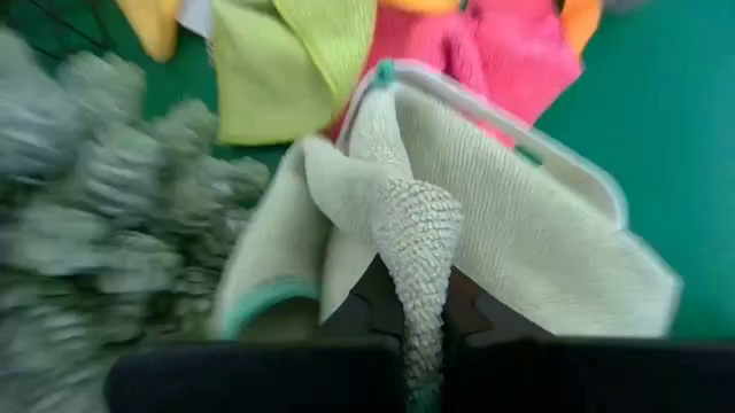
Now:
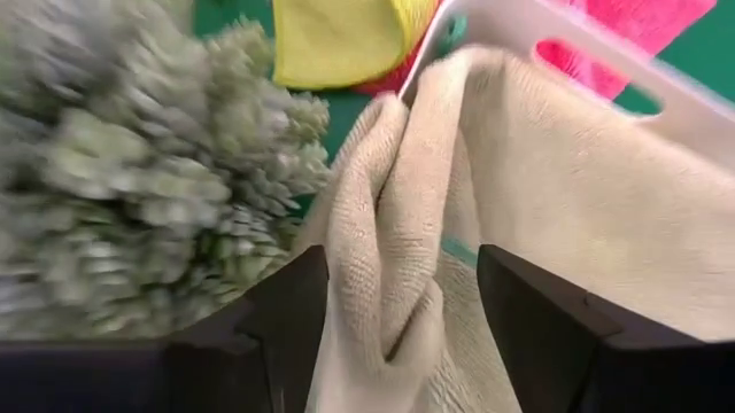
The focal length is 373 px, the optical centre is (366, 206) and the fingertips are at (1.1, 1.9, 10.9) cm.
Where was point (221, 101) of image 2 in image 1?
[168, 180]
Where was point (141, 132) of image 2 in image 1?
[98, 213]
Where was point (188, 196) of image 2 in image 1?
[142, 265]
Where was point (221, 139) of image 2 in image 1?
[170, 212]
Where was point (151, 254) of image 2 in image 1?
[109, 317]
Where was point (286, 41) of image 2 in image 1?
[229, 104]
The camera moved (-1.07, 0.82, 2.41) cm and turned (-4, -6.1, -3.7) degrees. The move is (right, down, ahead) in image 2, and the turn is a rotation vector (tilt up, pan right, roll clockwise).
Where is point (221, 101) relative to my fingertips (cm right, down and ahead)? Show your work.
Same point in image 1: (168, 180)
Lens distortion: small
Without the rotation = (168, 180) rotated by (4, 6.1, 3.7) degrees = (218, 145)
Shift in y = 145 − 101 = 44 px
Pixels from centre = 145 − 206 = -61 px
Depth = (focal length × move down − pixels from centre × move ahead) / shift = (373 × 0.82 − (-61) × 2.41) / 44 = (305.86 − (-147.01)) / 44 = 452.87 / 44 = 10.3 cm
Right of the camera = (x − centre x) × depth / focal length = (221 − 366) × 10.3 / 373 = -4.0 cm
Down from the camera = (y − centre y) × depth / focal length = (101 − 206) × 10.3 / 373 = -2.9 cm
Offset = (right, down, depth) − fingertips = (-4.0, -2.9, 10.3) − (1.1, 1.9, 10.9) = (-5.1, -4.8, -0.6) cm
Between the fingers? no
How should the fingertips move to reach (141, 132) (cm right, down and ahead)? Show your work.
Same point in image 1: (98, 213)
Lens distortion: small
Without the rotation = (98, 213) rotated by (4, 6.1, 3.7) degrees = (154, 172)
Shift in y = 172 − 132 = 40 px
Pixels from centre = 172 − 206 = -34 px
Depth = (focal length × move down − pixels from centre × move ahead) / shift = (373 × 0.82 − (-34) × 2.41) / 40 = (305.86 − (-81.94)) / 40 = 387.8 / 40 = 9.7 cm
Right of the camera = (x − centre x) × depth / focal length = (141 − 366) × 9.7 / 373 = -5.9 cm
Down from the camera = (y − centre y) × depth / focal length = (132 − 206) × 9.7 / 373 = -1.9 cm
Offset = (right, down, depth) − fingertips = (-5.9, -1.9, 9.7) − (1.1, 1.9, 10.9) = (-7.0, -3.8, -1.2) cm
Between the fingers? no
